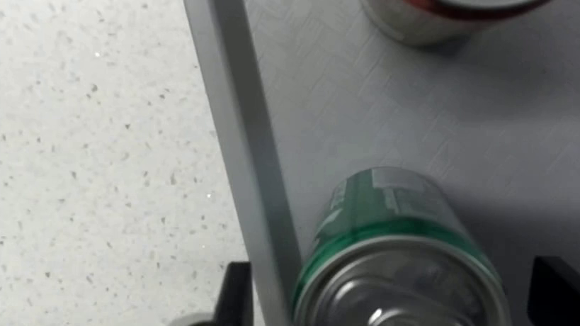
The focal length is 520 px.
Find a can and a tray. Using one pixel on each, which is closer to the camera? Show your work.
Can: at (401, 310), depth ~ 13.1 cm
Tray: at (564, 117), depth ~ 21.3 cm
Depths: 13.1 < 21.3
Closer: can
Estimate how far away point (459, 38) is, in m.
0.209
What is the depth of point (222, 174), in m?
0.237
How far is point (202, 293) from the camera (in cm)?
25.4
